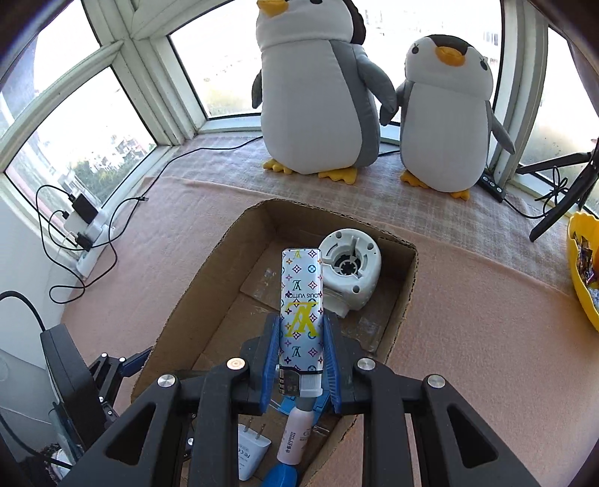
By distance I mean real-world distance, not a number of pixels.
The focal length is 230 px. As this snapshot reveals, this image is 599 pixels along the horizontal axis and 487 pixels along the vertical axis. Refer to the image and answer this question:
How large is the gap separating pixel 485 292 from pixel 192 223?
1.307 feet

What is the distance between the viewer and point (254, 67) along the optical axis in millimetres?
333

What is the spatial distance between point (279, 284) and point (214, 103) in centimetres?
50.3

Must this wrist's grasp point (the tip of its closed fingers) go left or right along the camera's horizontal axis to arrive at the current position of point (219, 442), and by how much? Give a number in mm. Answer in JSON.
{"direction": "left", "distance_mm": 21}

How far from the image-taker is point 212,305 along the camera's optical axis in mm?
217

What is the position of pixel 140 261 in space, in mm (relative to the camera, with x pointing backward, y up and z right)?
(-313, -1, -262)

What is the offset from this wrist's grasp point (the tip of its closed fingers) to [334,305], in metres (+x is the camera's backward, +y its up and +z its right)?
(-0.053, 0.001, 0.026)

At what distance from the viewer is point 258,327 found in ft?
0.72

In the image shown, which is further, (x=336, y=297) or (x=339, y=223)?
(x=339, y=223)

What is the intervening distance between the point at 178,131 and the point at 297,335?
61.9cm

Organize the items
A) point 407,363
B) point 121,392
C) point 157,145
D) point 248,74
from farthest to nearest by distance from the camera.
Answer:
1. point 157,145
2. point 248,74
3. point 121,392
4. point 407,363

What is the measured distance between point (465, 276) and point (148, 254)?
43.9cm

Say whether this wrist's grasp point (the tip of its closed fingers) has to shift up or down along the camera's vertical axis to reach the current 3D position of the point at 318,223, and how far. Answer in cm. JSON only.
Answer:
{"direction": "up", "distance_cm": 7.1}

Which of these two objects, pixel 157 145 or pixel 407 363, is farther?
pixel 157 145

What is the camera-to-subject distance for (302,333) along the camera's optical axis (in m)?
0.11

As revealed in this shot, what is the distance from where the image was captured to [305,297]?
11.6 cm

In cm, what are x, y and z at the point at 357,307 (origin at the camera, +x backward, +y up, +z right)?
(-18.2, -3.8, 4.6)

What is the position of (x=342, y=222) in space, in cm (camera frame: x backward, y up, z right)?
(-19.5, 3.3, 3.6)

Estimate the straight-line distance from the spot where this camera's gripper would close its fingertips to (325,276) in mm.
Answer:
51

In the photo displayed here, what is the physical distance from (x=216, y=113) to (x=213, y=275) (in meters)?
0.49

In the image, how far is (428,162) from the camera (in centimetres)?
23.5

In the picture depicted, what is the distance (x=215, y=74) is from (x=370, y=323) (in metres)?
0.56

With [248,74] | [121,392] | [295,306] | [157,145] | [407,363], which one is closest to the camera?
[295,306]

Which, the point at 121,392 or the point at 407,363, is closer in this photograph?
the point at 407,363

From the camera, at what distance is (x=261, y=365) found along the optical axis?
3.01 inches

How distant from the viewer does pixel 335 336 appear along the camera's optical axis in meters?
0.09

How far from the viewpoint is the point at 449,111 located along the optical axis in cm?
17.0
